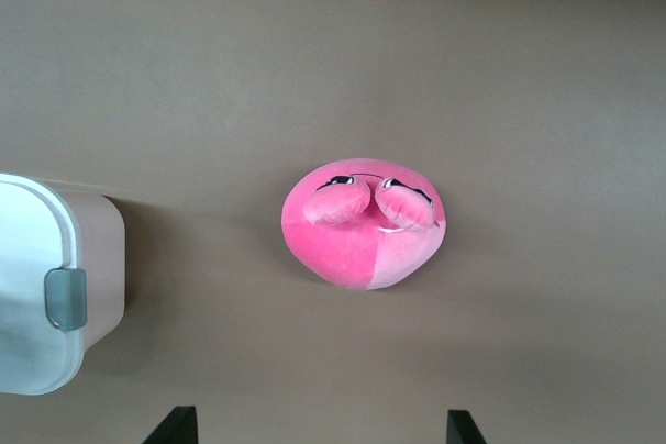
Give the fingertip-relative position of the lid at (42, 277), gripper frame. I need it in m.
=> Left: 0.303 m, up: 0.017 m, forward: 0.269 m.
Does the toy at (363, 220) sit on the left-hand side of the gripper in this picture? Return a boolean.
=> False
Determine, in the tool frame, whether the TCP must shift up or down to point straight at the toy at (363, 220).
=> Up.
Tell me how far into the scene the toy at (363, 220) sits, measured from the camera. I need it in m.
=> 0.410 m.
